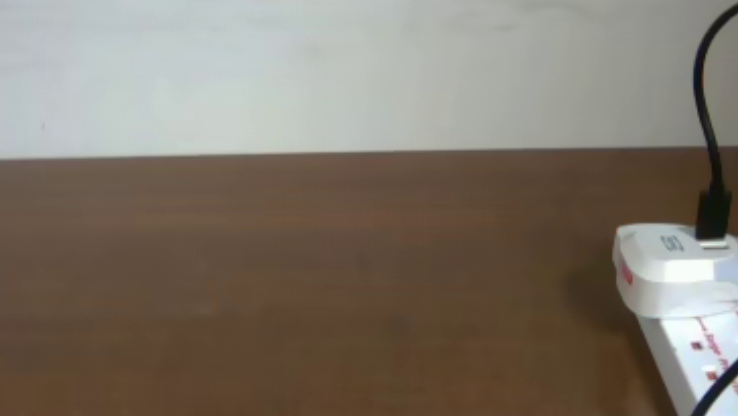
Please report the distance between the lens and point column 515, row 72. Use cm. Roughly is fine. 59
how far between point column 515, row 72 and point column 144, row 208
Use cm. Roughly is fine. 34
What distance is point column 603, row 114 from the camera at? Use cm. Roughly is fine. 60
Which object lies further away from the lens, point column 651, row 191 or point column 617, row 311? point column 651, row 191
